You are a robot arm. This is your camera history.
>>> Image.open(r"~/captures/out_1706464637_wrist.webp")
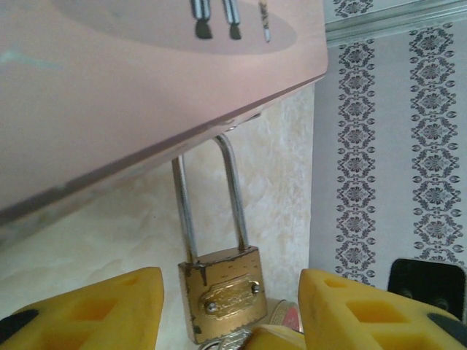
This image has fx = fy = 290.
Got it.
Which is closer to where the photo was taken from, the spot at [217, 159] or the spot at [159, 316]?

the spot at [159, 316]

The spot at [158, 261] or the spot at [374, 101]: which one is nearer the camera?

the spot at [158, 261]

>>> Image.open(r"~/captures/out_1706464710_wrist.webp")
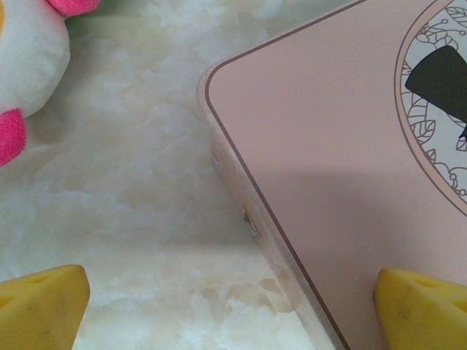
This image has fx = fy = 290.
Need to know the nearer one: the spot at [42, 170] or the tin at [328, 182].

the tin at [328, 182]

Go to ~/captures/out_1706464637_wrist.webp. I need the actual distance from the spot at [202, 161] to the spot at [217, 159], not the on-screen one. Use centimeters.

2.2 cm

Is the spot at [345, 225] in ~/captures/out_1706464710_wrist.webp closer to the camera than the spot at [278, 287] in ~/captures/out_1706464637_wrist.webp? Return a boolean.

true

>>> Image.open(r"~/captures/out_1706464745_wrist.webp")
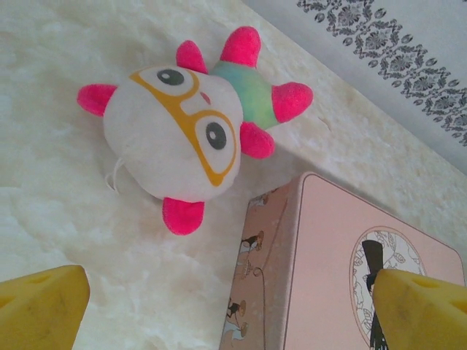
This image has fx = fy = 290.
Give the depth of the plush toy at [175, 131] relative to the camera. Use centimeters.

20.5 cm

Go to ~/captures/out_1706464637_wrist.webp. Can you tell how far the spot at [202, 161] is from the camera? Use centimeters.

21.0 cm

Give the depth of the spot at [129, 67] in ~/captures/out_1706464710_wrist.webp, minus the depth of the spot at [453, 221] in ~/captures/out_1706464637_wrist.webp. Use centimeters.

-28.0 cm

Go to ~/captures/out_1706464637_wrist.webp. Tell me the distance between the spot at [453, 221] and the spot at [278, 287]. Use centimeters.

35.0 cm

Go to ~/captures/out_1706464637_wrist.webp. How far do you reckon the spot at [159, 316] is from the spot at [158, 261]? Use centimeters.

7.9 cm

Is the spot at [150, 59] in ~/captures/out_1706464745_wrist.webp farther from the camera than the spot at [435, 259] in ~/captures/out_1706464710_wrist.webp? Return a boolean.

true

